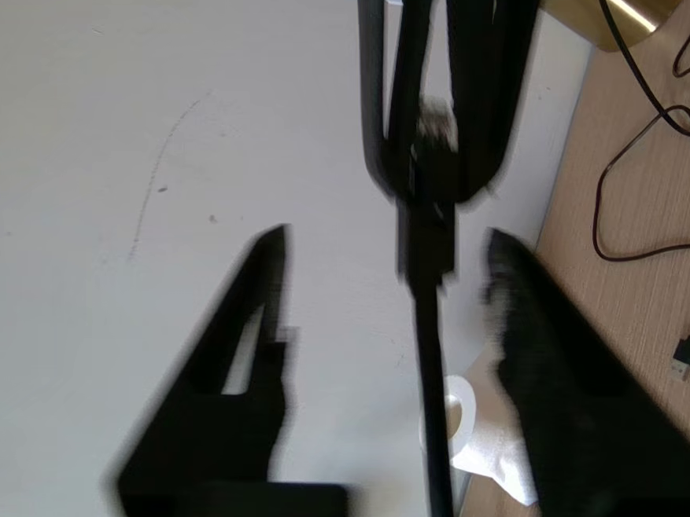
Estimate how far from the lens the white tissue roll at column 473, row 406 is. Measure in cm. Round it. About 41 centimeters.
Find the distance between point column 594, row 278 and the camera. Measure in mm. About 462 millimeters.
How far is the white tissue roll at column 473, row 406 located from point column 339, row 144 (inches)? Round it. About 10 inches.
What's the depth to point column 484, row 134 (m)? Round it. About 0.11 meters.
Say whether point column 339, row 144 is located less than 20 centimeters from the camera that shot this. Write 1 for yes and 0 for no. 0
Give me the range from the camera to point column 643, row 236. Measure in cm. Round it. About 43 centimeters.
